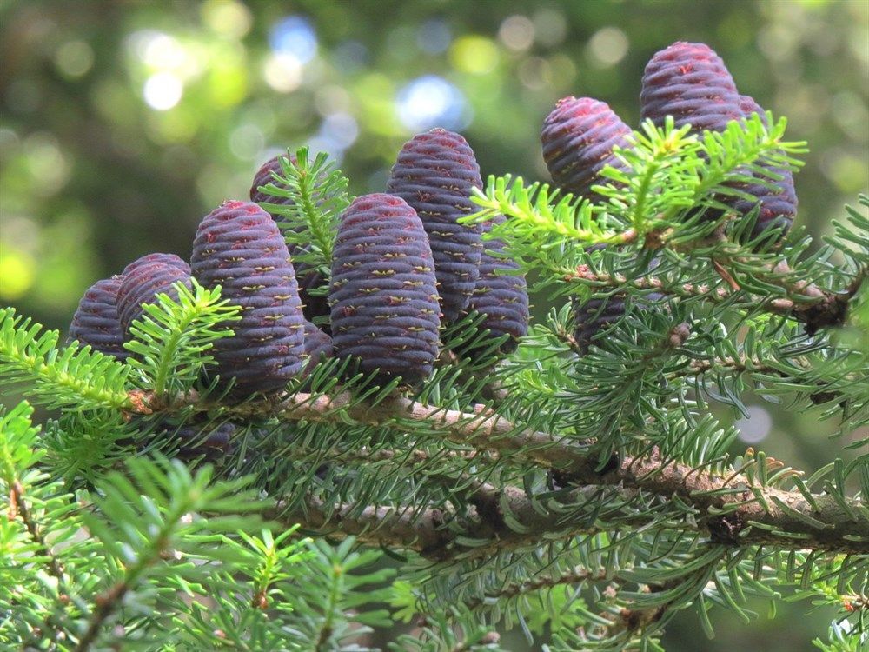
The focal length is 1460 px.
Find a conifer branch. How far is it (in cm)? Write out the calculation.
Pixel: (576, 466)
Edges: (242, 409), (867, 527)
Size in pixels = sqrt((867 - 242)**2 + (527 - 409)**2) = 636 px
Physical size ~ 23.7 cm
Depth = focal length * physical size / size in pixels = 1460 * 23.7 / 636 = 54.4 cm
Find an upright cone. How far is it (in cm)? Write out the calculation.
Pixel: (257, 292)
Edges: (231, 202), (273, 391)
Size in pixels = sqrt((273 - 231)**2 + (391 - 202)**2) = 194 px
Physical size ~ 6.7 cm
Depth = focal length * physical size / size in pixels = 1460 * 6.7 / 194 = 50.4 cm
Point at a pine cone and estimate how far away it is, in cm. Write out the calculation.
Pixel: (441, 207)
Edges: (428, 132), (460, 313)
Size in pixels = sqrt((460 - 428)**2 + (313 - 132)**2) = 184 px
Physical size ~ 7.0 cm
Depth = focal length * physical size / size in pixels = 1460 * 7.0 / 184 = 55.5 cm
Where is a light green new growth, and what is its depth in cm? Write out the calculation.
Pixel: (308, 206)
Edges: (303, 147), (315, 269)
Size in pixels = sqrt((315 - 303)**2 + (269 - 147)**2) = 123 px
Physical size ~ 4.8 cm
Depth = focal length * physical size / size in pixels = 1460 * 4.8 / 123 = 57.0 cm
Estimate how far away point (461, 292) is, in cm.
55.5
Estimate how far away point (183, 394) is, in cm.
50.9
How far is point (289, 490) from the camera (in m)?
0.549
